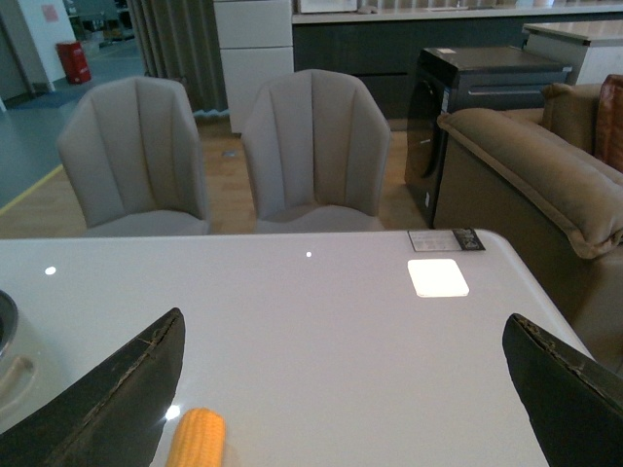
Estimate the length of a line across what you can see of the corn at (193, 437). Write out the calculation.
True size ≈ 4.9 cm
Edges: (173, 437), (224, 437)
Apparent size = 224 − 173 = 51 px
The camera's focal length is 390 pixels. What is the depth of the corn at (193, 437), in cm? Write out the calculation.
Distance from the camera = focal length × true size / apparent size = 390 × 4.9 / 51 = 37.5 cm
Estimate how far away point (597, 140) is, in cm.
130.3
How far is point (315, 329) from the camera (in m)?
0.581
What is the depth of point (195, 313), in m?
0.613
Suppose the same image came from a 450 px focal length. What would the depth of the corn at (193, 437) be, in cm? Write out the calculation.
Distance from the camera = focal length × true size / apparent size = 450 × 4.9 / 51 = 43.2 cm
